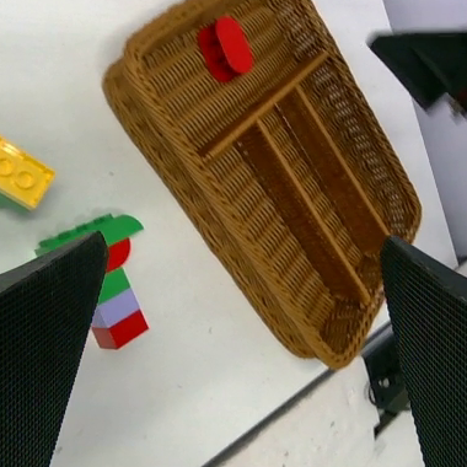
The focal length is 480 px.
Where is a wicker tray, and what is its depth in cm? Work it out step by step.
Position in the image: (277, 159)
Edge pixels: (176, 5), (382, 298)
Span in pixels = √((382 − 176)² + (298 − 5)²) = 358 px
True span ≈ 39.5 cm
Distance = focal length × true span / span in pixels = 480 × 39.5 / 358 = 53.0 cm
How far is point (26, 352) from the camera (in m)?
0.100
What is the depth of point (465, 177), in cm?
85.7
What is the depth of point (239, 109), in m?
0.546
